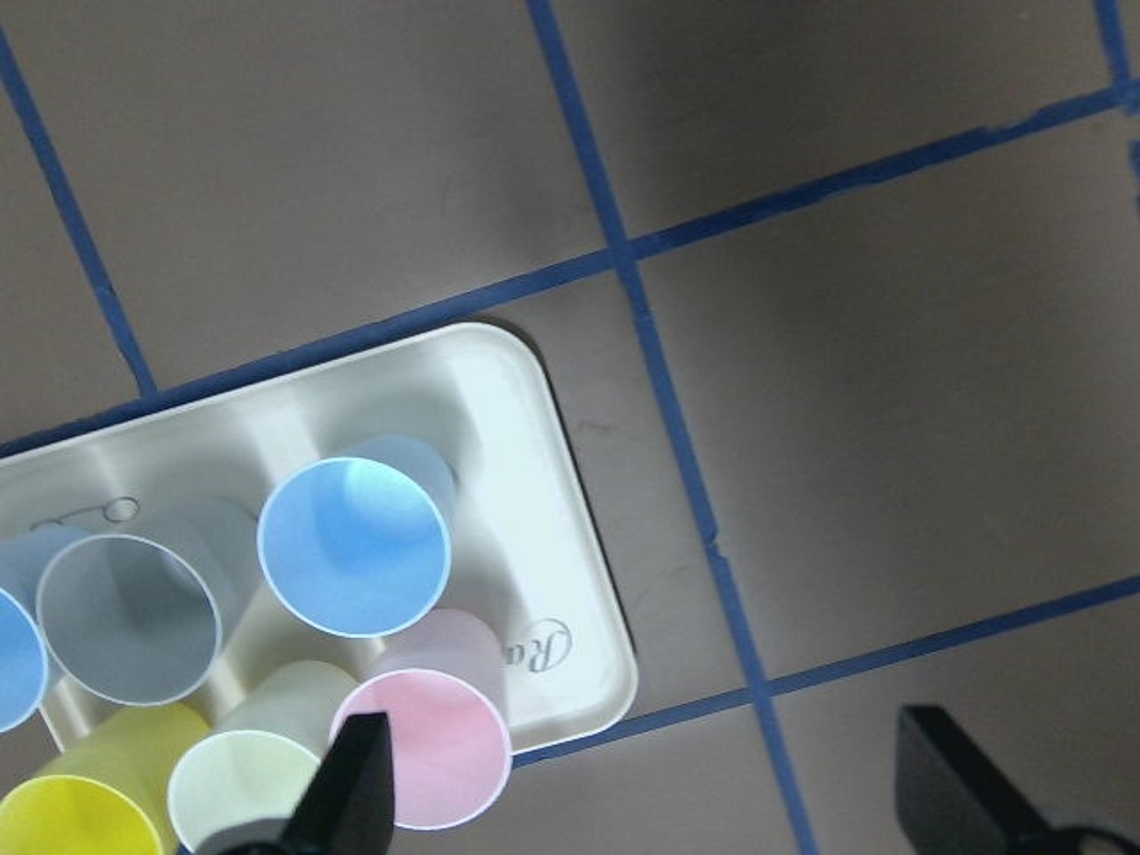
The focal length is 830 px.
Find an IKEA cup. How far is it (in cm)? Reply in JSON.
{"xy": [446, 672], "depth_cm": 34.3}
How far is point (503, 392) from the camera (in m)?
0.40
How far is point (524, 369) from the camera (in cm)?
39.8
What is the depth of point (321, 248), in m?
0.39
